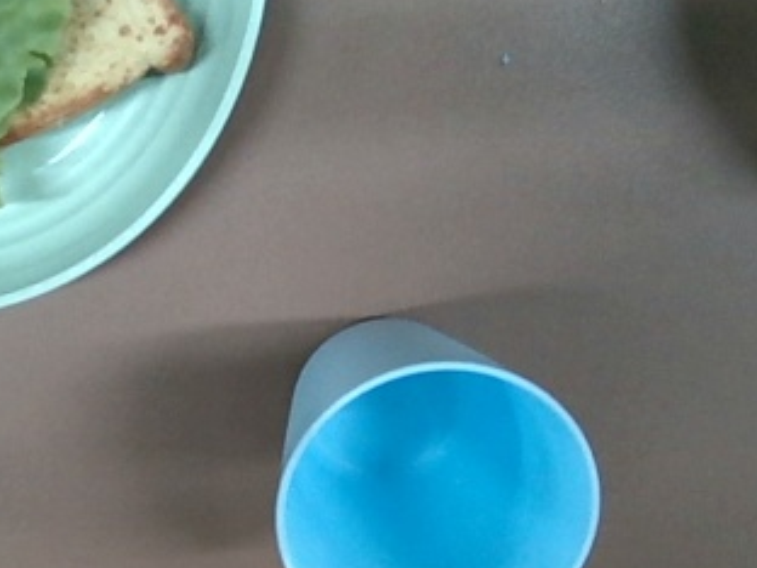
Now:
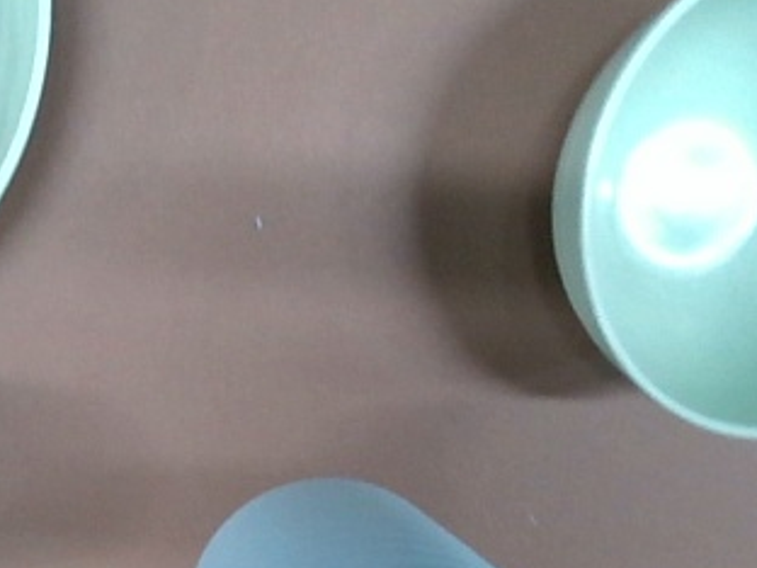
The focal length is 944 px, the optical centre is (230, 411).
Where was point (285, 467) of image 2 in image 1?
[560, 318]
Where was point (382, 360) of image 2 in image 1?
[656, 186]
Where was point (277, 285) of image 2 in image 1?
[532, 123]
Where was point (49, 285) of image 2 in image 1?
[294, 167]
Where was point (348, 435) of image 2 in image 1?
[625, 274]
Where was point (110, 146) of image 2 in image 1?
[337, 8]
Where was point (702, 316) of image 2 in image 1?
out of view
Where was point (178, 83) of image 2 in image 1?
out of view
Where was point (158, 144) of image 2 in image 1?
out of view
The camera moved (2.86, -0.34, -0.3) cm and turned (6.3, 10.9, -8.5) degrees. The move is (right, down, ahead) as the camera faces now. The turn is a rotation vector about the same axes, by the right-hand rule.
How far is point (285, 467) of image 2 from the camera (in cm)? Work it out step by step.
Match in image 1: (560, 318)
Lens distortion: small
Without the rotation = (560, 318) rotated by (-6.3, -10.9, 8.5) degrees = (371, 458)
Parallax in x = 371 - 285 = 86 px
Pixels from centre = 371 - 230 = 141 px
Depth = (focal length * move right - pixels from centre * move ahead) / parallax = (944 * 2.86 - 141 * (-0.3)) / 86 = (2699.84 - (-42.3)) / 86 = 2742.14 / 86 = 31.9 cm
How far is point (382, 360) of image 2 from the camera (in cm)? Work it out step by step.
Match in image 1: (656, 186)
Lens distortion: small
Without the rotation = (656, 186) rotated by (-6.3, -10.9, 8.5) degrees = (469, 351)
Parallax in x = 469 - 382 = 87 px
Pixels from centre = 469 - 230 = 239 px
Depth = (focal length * move right - pixels from centre * move ahead) / parallax = (944 * 2.86 - 239 * (-0.3)) / 87 = (2699.84 - (-71.7)) / 87 = 2771.54 / 87 = 31.9 cm
